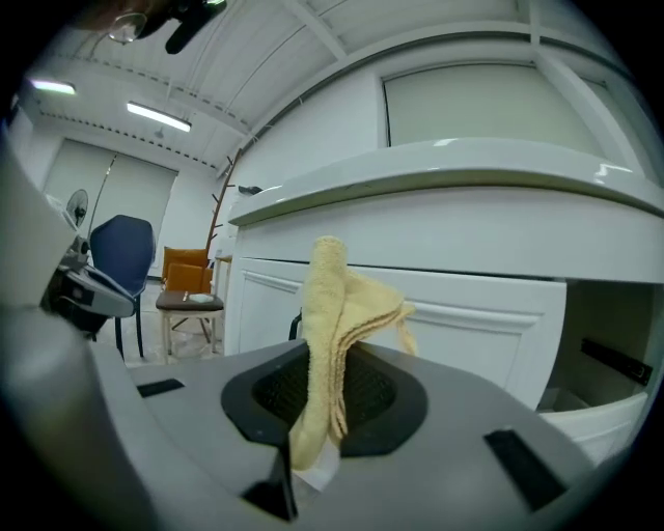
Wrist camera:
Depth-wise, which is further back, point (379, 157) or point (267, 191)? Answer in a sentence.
Point (267, 191) is further away.
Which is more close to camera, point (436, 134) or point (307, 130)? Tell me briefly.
Should be point (436, 134).
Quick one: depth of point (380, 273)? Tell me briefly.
Close to 17.7 centimeters.
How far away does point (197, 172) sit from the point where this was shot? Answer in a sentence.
It's 286.0 centimeters away.
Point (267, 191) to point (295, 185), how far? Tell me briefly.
Estimated: 8.8 centimeters.
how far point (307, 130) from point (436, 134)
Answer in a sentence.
It comes to 116.1 centimeters.
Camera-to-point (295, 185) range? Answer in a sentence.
I'd estimate 24.6 centimeters.
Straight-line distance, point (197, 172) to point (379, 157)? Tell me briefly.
Best guess: 481.8 centimeters.
